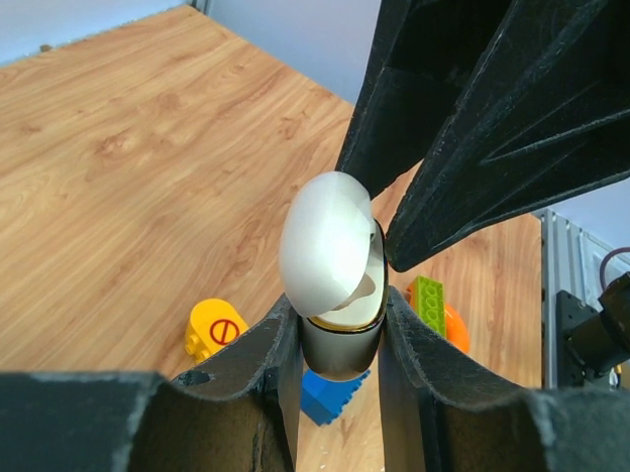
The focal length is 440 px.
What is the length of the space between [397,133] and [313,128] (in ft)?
1.75

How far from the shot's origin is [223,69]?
0.67m

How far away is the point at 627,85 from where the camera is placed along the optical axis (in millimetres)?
108

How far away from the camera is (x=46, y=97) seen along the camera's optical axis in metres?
0.50

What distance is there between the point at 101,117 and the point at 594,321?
0.63 m

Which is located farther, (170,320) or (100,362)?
(170,320)

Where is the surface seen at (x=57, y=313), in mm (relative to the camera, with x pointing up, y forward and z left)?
(-61, 355, 202)

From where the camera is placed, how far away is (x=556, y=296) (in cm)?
60.0

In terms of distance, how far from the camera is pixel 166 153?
1.672 ft

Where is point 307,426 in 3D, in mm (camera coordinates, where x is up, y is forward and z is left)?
(-159, 364, 6)

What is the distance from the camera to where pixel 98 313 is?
1.202 ft

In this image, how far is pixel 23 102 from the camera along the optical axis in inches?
19.01

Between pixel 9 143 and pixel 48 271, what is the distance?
15.7cm

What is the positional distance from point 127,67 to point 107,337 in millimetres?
386

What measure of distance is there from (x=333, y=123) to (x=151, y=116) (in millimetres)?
267

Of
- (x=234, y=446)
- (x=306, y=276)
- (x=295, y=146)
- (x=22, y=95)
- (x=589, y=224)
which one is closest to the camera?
(x=234, y=446)

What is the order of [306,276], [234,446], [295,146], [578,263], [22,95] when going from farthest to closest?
[578,263]
[295,146]
[22,95]
[306,276]
[234,446]

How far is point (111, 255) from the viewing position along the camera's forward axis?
40.4 centimetres

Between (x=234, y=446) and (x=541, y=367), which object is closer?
(x=234, y=446)

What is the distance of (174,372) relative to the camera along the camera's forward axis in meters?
0.36

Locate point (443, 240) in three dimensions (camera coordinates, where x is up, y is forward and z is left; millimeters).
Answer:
(-1, 120, -36)

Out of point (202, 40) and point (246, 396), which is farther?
point (202, 40)

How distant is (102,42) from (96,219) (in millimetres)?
308
